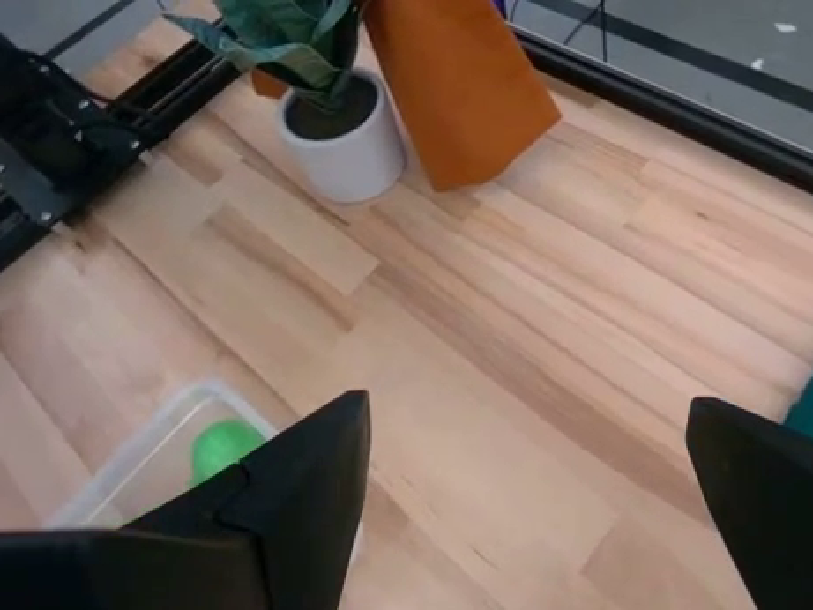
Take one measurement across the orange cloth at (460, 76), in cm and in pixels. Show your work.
Physical size ~ 10.7 cm
Opposite edges: (396, 105), (520, 50)
Apparent size = sqrt((520 - 396)**2 + (105 - 50)**2) = 136 px
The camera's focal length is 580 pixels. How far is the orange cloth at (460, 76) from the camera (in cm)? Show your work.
Depth = focal length * physical size / apparent size = 580 * 10.7 / 136 = 45.6 cm
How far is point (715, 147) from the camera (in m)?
0.487
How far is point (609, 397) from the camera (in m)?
0.407
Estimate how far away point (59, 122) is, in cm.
53.2
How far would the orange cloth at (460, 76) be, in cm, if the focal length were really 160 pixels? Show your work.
Depth = focal length * physical size / apparent size = 160 * 10.7 / 136 = 12.6 cm
